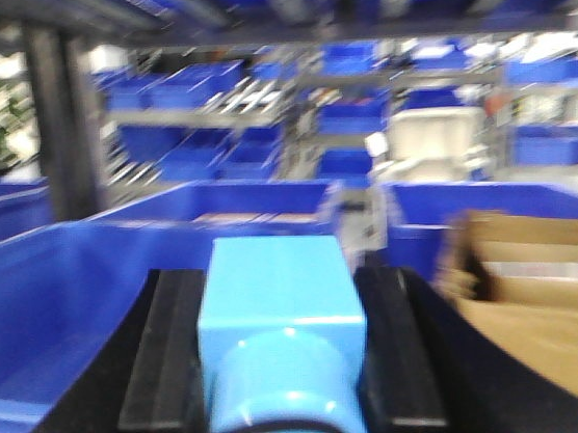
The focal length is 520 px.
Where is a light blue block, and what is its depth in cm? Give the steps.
Location: (280, 308)
Edge pixels: (199, 334), (364, 334)
Size in pixels = 364 − 199 = 165 px
True size ≈ 2.8 cm
Distance from the camera = focal length × true size ÷ size in pixels = 520 × 2.8 ÷ 165 = 8.8 cm
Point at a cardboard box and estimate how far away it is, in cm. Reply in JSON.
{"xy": [526, 287], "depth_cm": 35.1}
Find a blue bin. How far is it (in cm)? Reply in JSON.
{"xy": [60, 297], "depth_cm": 67.3}
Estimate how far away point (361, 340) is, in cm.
8.9
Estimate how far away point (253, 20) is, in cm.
98.4
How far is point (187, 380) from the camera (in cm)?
7.8
